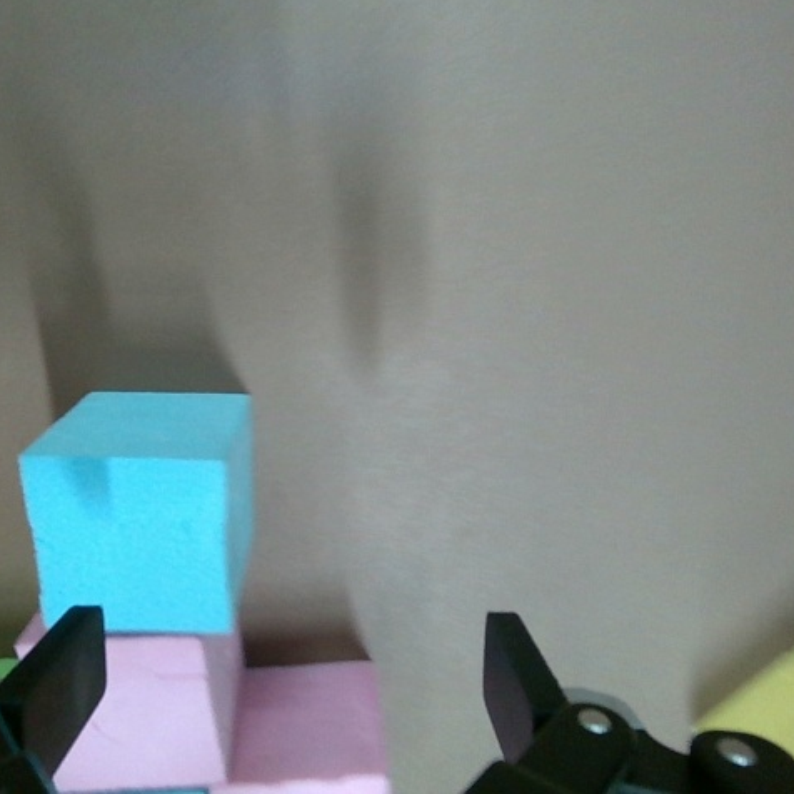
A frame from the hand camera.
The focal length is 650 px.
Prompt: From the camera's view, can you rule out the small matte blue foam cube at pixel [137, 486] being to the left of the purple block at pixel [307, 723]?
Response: no

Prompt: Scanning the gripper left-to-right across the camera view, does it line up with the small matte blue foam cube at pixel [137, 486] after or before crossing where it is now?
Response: before

